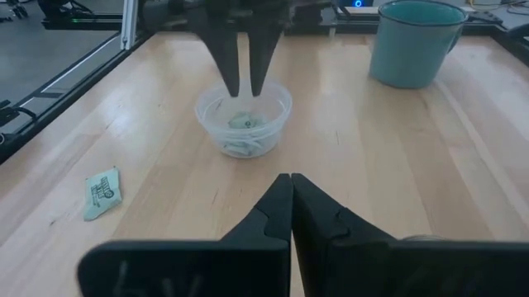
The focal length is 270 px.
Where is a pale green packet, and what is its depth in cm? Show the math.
Position in the image: (103, 194)
Opposite edges: (85, 195), (119, 191)
Size in pixels = sqrt((119 - 85)^2 + (195 - 191)^2) = 34 px
True size: about 3.5 cm
Distance from the camera = focal length * true size / size in pixels = 270 * 3.5 / 34 = 27.8 cm
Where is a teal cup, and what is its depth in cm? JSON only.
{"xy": [421, 46], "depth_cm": 35.4}
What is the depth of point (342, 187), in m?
0.27
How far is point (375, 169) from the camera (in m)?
0.29
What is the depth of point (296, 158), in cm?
30.3
